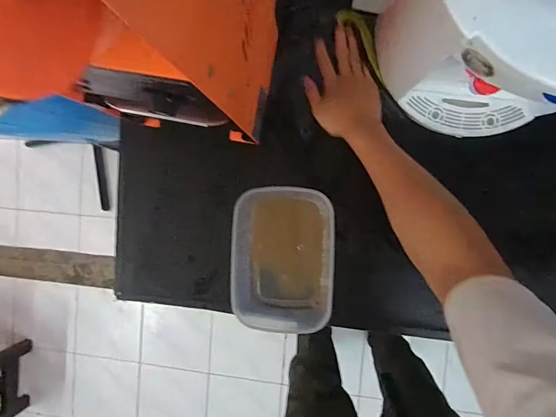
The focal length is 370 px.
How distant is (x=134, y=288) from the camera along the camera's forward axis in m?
0.645

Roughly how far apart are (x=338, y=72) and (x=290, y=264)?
31.4 cm

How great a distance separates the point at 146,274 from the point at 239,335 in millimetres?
919

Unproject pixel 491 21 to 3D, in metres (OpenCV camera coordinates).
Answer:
(0.158, -0.138, 0.269)

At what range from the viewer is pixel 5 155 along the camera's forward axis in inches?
62.25

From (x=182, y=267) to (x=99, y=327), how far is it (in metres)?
1.230

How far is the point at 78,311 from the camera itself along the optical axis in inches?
63.33

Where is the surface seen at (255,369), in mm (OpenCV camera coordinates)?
(-89, 633, 1443)

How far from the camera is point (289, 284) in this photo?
1.944 ft

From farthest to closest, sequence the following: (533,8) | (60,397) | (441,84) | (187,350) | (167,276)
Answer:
1. (60,397)
2. (187,350)
3. (167,276)
4. (441,84)
5. (533,8)

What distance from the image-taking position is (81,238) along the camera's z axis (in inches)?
61.60

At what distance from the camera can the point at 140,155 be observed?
599 mm

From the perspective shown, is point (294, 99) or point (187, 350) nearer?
point (294, 99)

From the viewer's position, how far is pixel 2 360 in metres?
1.498

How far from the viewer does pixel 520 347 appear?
0.269 m

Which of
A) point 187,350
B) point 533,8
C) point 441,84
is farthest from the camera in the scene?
point 187,350

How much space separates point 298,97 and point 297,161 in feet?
0.340

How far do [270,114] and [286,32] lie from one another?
0.130 metres

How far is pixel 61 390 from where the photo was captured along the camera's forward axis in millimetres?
1680

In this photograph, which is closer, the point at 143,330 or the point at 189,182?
the point at 189,182

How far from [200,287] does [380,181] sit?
0.342 m

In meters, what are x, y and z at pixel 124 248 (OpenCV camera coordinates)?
(-0.271, 0.070, 0.646)

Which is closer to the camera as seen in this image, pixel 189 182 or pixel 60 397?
pixel 189 182
